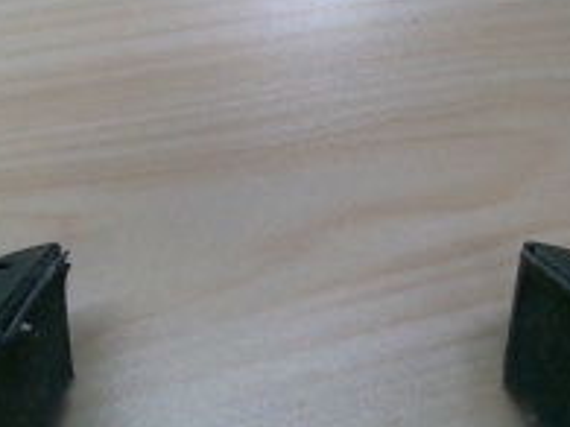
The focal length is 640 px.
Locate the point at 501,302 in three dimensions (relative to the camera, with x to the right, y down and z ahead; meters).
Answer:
(0.038, 0.016, 0.115)

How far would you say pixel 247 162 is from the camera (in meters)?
0.127

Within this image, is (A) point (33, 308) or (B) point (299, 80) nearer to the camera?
(A) point (33, 308)

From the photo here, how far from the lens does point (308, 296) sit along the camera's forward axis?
0.368ft

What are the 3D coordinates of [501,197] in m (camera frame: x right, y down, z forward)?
(0.041, -0.003, 0.127)

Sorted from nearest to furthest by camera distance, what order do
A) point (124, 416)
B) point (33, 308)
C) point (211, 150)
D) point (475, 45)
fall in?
point (33, 308)
point (124, 416)
point (211, 150)
point (475, 45)

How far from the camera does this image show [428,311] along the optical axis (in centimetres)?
11.2

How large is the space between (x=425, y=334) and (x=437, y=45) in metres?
0.071

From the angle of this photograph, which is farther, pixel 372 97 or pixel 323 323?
pixel 372 97

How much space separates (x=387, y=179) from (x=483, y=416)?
4.7 centimetres

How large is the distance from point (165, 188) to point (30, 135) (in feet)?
0.102

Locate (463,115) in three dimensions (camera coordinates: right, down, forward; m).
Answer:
(0.037, -0.020, 0.137)

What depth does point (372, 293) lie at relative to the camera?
0.372ft

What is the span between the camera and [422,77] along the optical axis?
142mm

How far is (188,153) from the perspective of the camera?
0.416 ft

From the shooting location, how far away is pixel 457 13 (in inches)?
6.07

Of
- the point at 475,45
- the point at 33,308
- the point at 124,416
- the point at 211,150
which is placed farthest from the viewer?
the point at 475,45

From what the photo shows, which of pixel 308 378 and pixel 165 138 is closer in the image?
pixel 308 378

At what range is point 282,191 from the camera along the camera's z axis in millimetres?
124

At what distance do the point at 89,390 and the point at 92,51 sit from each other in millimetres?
77

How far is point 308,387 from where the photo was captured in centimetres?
10.3

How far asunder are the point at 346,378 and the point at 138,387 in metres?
0.034

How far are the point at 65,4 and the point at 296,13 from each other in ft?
0.178
